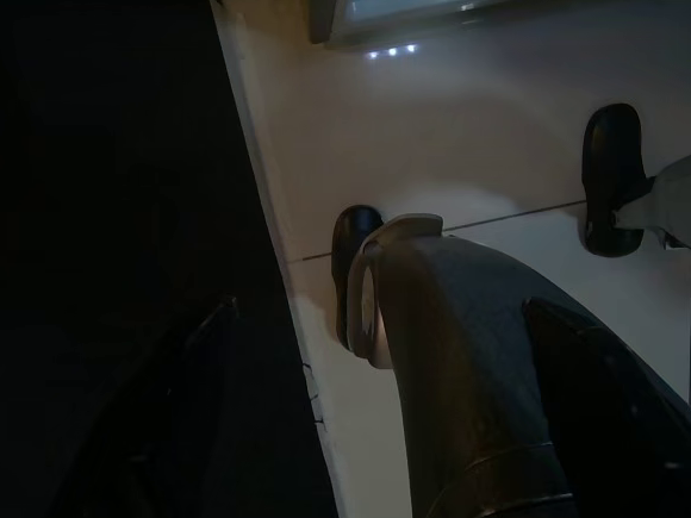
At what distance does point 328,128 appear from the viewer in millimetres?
564

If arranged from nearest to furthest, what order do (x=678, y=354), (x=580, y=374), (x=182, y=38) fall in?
(x=580, y=374) < (x=182, y=38) < (x=678, y=354)

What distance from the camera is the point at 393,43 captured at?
21.48 inches

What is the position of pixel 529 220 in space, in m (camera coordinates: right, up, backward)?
(0.236, 0.049, -0.605)

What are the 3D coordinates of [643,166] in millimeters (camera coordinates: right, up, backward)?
(379, 118, -594)

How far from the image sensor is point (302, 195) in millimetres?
579

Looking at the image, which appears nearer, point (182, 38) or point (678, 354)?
point (182, 38)

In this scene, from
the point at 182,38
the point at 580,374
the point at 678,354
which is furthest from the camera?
the point at 678,354

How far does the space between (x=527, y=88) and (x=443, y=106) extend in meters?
0.10

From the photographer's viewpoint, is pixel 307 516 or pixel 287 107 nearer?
pixel 287 107

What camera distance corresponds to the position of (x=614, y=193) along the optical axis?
1.884 feet

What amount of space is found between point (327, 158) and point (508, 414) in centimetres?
49.5

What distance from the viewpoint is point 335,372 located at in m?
0.63

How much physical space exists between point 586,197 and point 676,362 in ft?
0.93

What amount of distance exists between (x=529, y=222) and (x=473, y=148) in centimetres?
12.1

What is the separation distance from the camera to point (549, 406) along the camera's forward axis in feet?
0.29

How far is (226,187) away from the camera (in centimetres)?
56.4

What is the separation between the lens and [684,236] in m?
0.42

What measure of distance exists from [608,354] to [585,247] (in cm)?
60.6

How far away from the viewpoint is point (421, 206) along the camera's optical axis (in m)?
0.59

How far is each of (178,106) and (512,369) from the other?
1.712ft

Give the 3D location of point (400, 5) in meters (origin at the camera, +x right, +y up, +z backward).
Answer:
(0.054, 0.244, -0.458)
